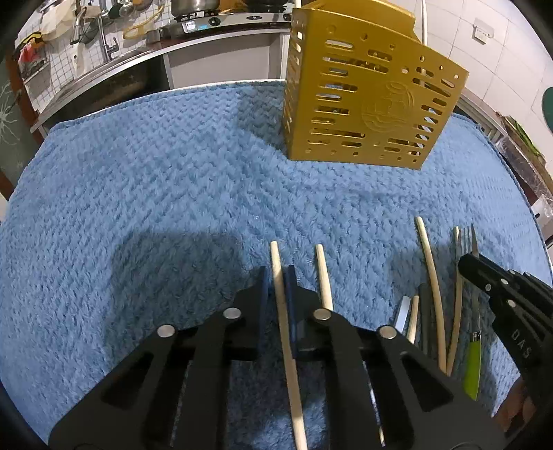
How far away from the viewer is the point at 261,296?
9.2 cm

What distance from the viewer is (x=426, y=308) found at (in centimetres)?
11.7

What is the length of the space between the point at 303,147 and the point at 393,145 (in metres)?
0.09

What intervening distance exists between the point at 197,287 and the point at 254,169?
0.339 feet

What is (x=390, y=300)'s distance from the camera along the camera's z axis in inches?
4.78

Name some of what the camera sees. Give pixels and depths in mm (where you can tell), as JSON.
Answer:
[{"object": "fluffy blue knitted towel", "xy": [173, 194], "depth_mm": 156}, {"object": "tines", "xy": [467, 239]}]

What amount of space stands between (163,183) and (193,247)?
69 mm

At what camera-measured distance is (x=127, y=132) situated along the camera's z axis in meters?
0.20

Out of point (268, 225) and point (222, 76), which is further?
point (222, 76)

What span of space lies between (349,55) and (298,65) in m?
0.04

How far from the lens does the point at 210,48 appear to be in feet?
2.23

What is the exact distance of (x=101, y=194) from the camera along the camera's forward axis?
0.499ft

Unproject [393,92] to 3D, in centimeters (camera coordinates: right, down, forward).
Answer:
(8.9, -9.8, 12.4)

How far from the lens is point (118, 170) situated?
6.64 inches

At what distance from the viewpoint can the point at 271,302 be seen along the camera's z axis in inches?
4.71

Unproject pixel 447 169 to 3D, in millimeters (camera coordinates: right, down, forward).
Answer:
(224, -67, 207)

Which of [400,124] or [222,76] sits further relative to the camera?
[222,76]

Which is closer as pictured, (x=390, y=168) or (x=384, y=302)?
(x=384, y=302)
